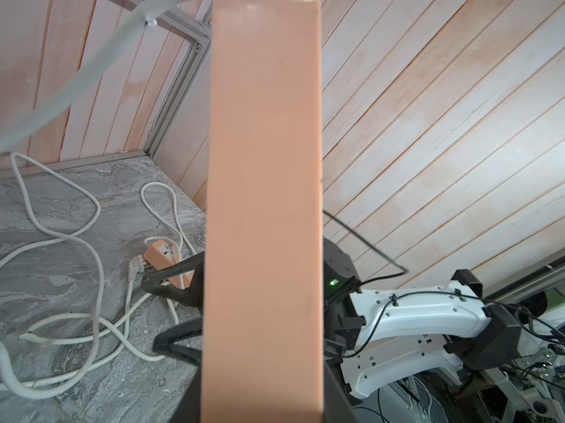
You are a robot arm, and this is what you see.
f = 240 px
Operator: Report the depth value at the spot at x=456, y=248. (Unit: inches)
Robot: 27
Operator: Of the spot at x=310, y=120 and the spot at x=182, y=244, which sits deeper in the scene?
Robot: spot at x=182, y=244
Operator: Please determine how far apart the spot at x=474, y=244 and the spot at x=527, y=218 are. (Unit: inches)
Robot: 5
